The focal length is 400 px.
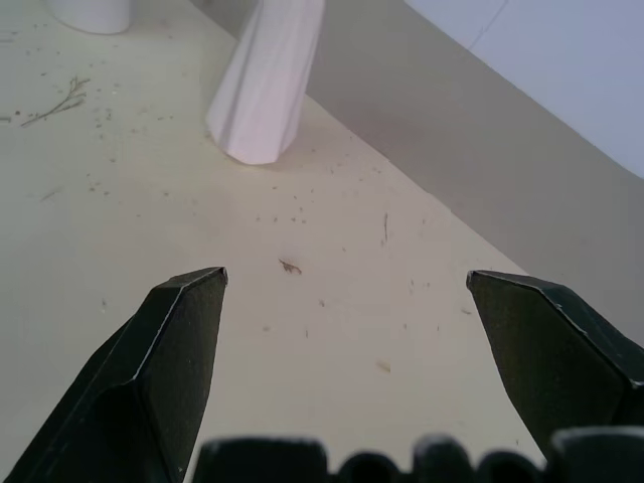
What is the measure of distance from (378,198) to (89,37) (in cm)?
31.4

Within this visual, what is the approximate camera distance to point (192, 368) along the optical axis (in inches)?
3.09

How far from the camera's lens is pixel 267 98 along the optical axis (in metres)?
0.303

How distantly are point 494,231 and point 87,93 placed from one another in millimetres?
422

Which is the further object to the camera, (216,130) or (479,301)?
(216,130)

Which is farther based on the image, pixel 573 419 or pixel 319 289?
pixel 319 289

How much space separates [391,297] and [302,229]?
0.307 ft

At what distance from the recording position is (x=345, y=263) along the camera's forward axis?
334mm

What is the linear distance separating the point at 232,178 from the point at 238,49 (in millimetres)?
101

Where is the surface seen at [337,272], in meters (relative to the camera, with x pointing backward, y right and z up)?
(-0.325, 0.016, -0.025)

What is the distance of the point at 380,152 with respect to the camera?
443 mm

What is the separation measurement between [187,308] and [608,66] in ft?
2.520

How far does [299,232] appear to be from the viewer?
1.092 ft

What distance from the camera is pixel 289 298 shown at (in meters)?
0.295

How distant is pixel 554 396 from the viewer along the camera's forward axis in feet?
0.234

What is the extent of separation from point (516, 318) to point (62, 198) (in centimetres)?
29.1

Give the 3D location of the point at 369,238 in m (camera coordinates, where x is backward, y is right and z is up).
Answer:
(-0.361, 0.047, 0.002)

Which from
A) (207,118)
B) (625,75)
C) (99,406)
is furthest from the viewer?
(625,75)

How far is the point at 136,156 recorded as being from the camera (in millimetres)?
314

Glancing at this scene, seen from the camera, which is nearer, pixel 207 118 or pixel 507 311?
pixel 507 311

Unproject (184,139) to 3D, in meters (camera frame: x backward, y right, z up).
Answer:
(-0.343, -0.115, 0.088)

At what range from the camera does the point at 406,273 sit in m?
0.354

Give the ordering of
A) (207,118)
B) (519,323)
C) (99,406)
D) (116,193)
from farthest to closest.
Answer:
(207,118), (116,193), (519,323), (99,406)
